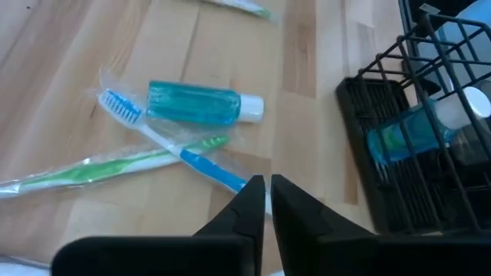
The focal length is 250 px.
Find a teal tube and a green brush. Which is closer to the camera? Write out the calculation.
Teal tube: at (201, 106), depth ≈ 19.0 cm
Green brush: at (115, 165), depth ≈ 16.6 cm
Depths: 16.6 < 19.0
Answer: green brush
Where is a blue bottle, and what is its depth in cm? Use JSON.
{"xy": [406, 138], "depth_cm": 19.2}
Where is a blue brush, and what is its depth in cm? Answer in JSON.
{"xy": [176, 149], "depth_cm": 17.9}
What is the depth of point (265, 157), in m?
0.21
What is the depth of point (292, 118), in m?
0.24
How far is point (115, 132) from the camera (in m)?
0.18
